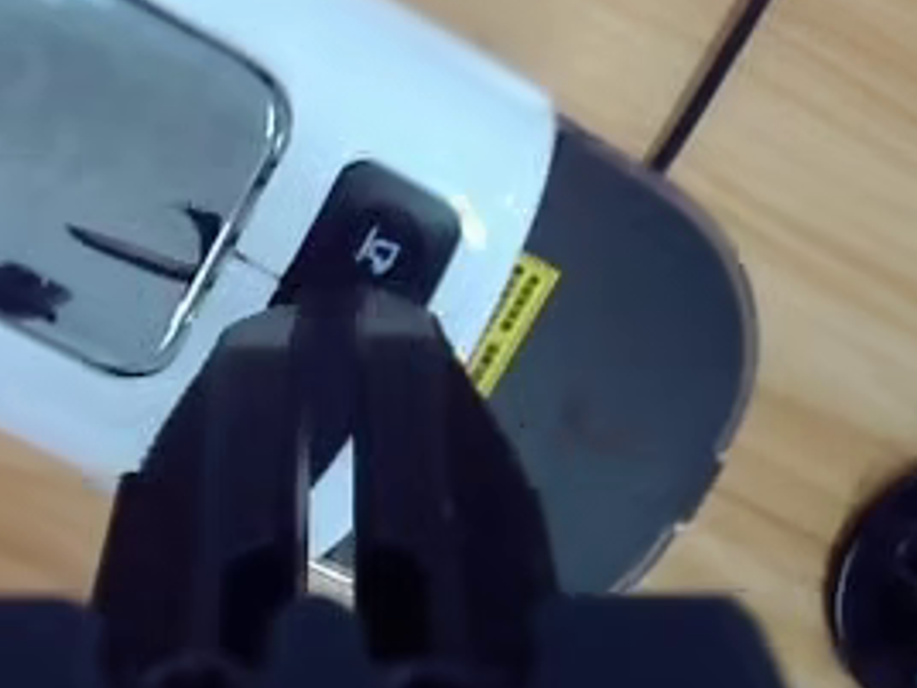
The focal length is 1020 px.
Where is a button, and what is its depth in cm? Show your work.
Position in the image: (381, 231)
Edge pixels: (311, 225), (434, 293)
Apparent size = √((434 - 311)² + (293 - 225)²) = 141 px
Actual size ≈ 2.0 cm
Distance from the camera = focal length × actual size / apparent size = 1020 × 2.0 / 141 = 14.5 cm
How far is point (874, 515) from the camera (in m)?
0.39
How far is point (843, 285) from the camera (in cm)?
38.3
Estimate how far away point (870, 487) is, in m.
0.40
